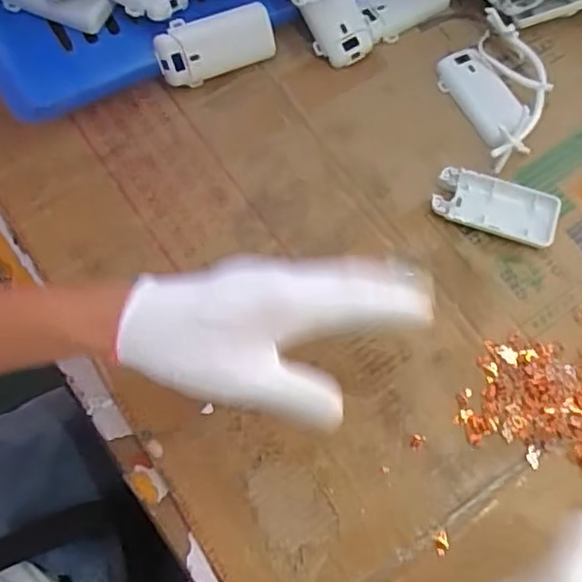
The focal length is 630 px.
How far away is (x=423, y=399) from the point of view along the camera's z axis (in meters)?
0.44

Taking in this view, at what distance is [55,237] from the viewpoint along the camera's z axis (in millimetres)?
500

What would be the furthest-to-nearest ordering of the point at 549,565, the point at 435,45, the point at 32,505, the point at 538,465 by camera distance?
the point at 435,45, the point at 32,505, the point at 538,465, the point at 549,565

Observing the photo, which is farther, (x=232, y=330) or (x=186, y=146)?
(x=186, y=146)

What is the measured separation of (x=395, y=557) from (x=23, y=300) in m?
0.27

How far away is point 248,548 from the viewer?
411 mm

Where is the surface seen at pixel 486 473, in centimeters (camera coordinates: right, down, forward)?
(13.2, 12.2, 41.5)

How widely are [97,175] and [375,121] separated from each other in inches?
8.94

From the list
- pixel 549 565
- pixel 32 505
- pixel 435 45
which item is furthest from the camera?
pixel 435 45

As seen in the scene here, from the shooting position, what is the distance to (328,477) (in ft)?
1.40

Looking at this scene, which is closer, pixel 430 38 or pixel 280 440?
pixel 280 440

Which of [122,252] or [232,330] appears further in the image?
[122,252]

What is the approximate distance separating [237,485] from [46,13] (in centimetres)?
39.3

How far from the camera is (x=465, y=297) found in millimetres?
461

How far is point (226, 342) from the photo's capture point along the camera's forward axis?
1.078 ft

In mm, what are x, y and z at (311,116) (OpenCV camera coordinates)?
(18, -145, 523)

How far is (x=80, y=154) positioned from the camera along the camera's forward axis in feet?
1.70

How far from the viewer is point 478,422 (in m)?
0.43

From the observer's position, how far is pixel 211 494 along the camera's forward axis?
0.42 meters

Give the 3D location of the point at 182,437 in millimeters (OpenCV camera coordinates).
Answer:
(-71, 98, 437)

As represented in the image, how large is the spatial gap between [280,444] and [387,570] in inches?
4.14

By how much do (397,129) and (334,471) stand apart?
277 mm

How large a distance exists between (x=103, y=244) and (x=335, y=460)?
0.24 m
